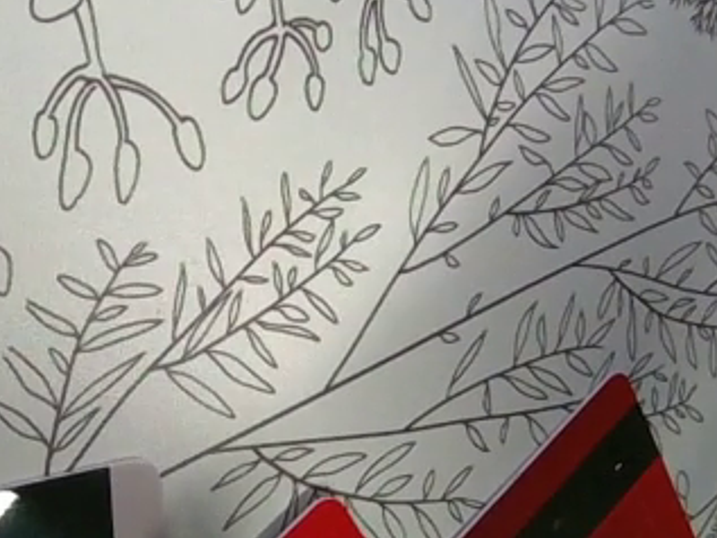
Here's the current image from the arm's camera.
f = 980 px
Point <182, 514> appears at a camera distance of 10 centimetres.
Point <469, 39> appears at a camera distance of 12 centimetres.
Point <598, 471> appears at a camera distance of 14 centimetres.
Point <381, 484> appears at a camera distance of 12 centimetres.
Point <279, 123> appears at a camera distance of 10 centimetres.
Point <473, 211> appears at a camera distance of 12 centimetres.
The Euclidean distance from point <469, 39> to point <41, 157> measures 5 centimetres.
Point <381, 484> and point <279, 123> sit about 5 centimetres from each other.
